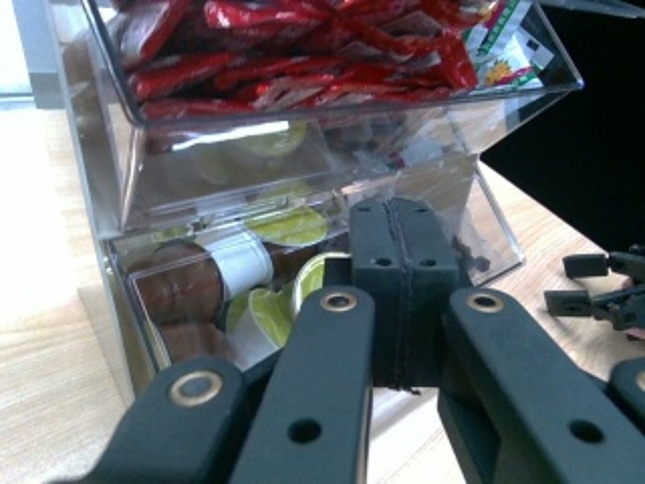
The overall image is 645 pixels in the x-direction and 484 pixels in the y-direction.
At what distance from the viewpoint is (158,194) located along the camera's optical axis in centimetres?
16.6

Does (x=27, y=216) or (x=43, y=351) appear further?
(x=27, y=216)

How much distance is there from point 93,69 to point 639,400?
0.520ft

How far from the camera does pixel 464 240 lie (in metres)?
0.340

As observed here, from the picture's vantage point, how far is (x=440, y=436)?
288 millimetres

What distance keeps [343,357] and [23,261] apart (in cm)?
33.8

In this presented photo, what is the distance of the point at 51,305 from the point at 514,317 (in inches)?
12.44

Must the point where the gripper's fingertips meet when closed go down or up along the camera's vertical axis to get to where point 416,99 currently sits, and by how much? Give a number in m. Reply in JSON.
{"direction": "up", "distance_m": 0.057}

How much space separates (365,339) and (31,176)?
0.415m

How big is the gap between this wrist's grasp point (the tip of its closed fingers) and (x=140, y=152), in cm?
7.9

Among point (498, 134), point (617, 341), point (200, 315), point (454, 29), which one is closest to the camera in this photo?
point (454, 29)

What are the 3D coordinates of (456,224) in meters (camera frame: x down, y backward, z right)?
(-0.014, -0.342, 0.107)

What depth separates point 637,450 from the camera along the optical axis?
0.145 feet

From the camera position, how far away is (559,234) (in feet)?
1.654

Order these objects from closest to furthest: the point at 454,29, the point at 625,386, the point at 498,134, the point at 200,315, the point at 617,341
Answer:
the point at 625,386
the point at 454,29
the point at 200,315
the point at 498,134
the point at 617,341

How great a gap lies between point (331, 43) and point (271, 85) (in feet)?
0.098

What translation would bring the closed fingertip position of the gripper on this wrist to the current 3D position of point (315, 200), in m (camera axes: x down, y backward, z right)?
(-0.028, -0.167, -0.023)

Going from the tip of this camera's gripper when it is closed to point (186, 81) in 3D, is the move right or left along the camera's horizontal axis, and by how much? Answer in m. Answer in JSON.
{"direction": "left", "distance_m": 0.055}

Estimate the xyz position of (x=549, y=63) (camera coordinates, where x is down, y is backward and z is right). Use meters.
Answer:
(-0.112, -0.263, 0.143)

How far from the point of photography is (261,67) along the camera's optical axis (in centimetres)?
12.4

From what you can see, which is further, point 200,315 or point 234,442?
point 200,315

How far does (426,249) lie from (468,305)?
0.021 metres

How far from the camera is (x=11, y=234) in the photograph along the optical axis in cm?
33.9

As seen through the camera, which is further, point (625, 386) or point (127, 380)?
point (127, 380)

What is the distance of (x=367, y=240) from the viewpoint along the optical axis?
0.096 meters

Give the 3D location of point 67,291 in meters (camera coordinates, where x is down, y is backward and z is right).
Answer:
(0.034, -0.314, -0.174)

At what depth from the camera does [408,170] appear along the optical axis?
280 mm
